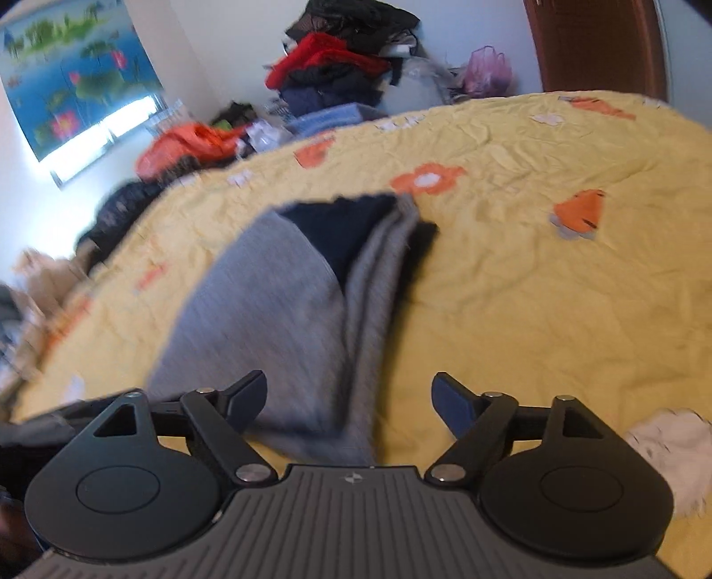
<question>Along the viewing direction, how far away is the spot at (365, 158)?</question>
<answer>51.1 cm</answer>
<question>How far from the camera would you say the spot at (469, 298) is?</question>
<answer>22.7 cm</answer>
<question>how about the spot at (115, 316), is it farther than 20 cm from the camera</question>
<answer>yes</answer>
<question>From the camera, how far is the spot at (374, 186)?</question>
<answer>42.0 cm</answer>
